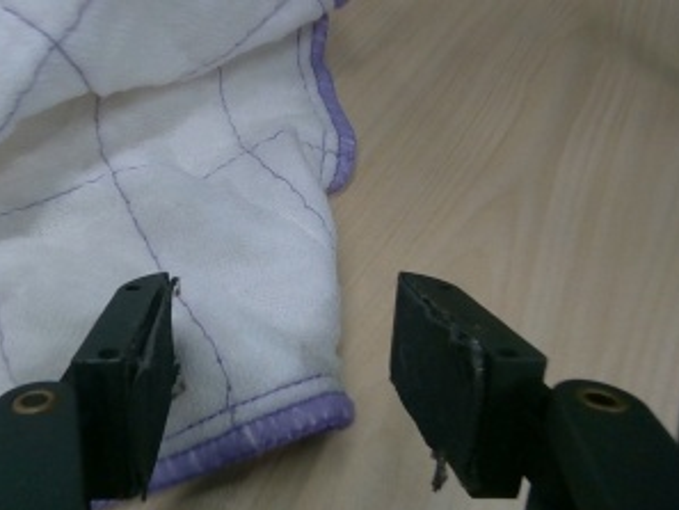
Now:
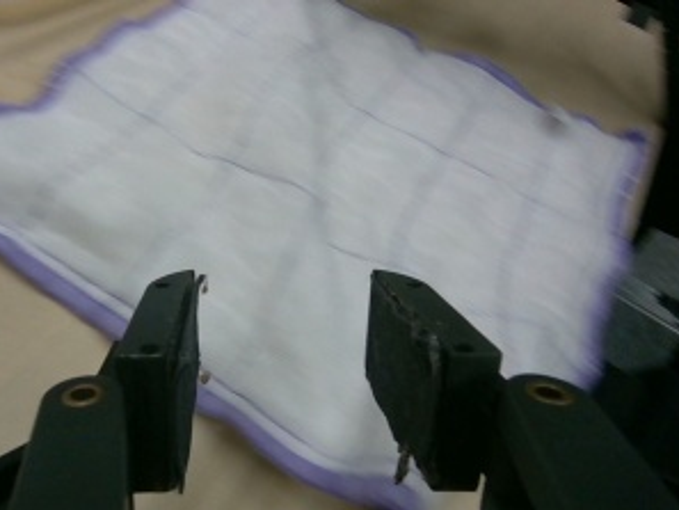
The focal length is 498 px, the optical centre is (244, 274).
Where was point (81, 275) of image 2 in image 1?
out of view
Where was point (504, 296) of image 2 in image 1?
hidden
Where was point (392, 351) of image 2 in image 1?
on the gripper
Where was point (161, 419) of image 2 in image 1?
on the gripper
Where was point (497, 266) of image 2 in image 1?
hidden
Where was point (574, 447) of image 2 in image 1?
on the gripper
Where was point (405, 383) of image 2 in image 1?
on the gripper
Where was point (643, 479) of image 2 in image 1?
on the gripper
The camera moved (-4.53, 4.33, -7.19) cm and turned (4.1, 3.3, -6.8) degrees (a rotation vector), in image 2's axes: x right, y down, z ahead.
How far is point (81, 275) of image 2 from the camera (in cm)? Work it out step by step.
In image 1: out of view, so can't triangulate
Depth by eye ≈ 16.3 cm
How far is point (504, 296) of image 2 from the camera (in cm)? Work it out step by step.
In image 1: hidden, so can't triangulate
Depth by eye ≈ 19.8 cm
